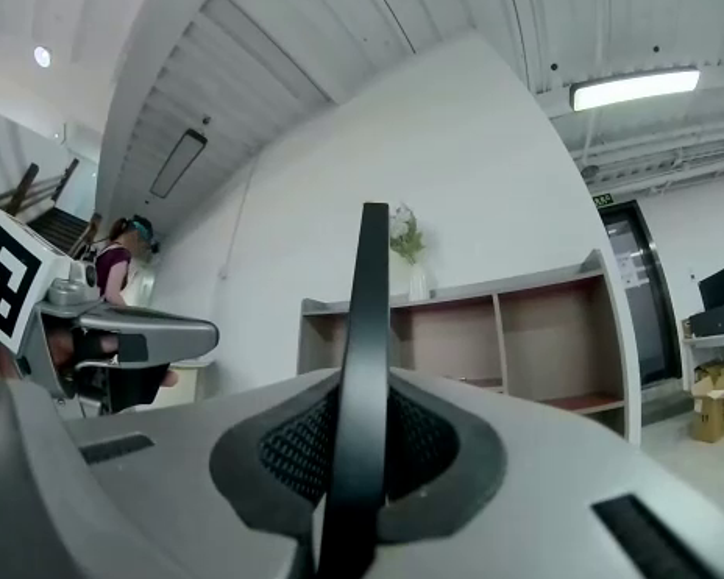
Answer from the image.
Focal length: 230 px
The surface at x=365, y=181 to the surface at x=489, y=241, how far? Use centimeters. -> 62.8 cm.
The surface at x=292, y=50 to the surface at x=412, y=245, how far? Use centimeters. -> 138.2 cm.
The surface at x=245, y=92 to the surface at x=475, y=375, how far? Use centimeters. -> 227.7 cm.
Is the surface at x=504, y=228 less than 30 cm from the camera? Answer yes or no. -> No.
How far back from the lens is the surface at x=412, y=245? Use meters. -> 0.716 m.
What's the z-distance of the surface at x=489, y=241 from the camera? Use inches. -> 26.4 in.
